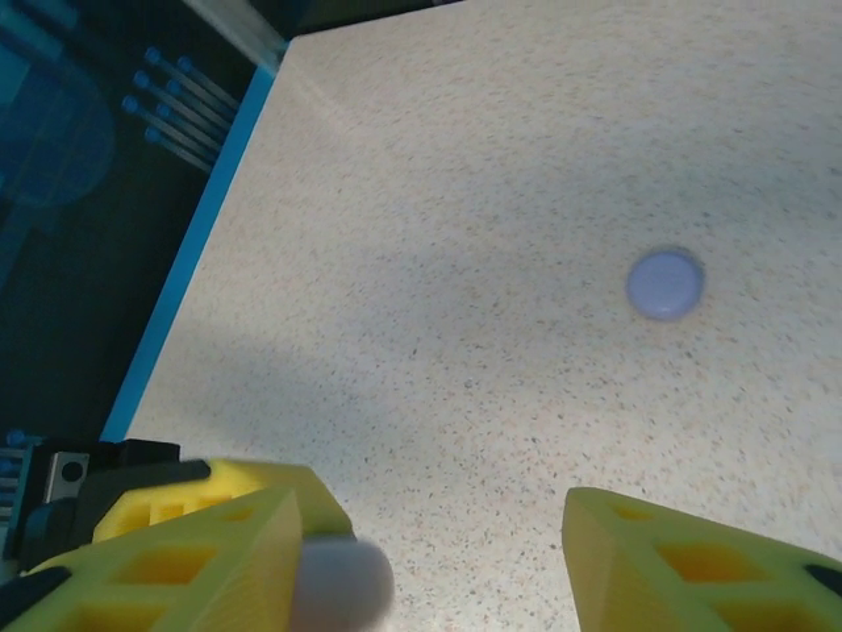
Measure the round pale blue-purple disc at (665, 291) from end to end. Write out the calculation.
Actual span ~ 4.9 cm
Edges: (665, 250), (665, 320)
Span in the image = 320 - 250 = 70 px
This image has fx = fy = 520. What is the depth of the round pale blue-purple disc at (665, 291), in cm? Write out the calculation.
Depth = focal length * actual span / span in the image = 520 * 4.9 / 70 = 36.4 cm
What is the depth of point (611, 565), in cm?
7.1
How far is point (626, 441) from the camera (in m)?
0.352
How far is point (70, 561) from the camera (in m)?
0.066
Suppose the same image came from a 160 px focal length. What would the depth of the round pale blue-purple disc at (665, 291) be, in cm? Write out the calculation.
Depth = focal length * actual span / span in the image = 160 * 4.9 / 70 = 11.2 cm
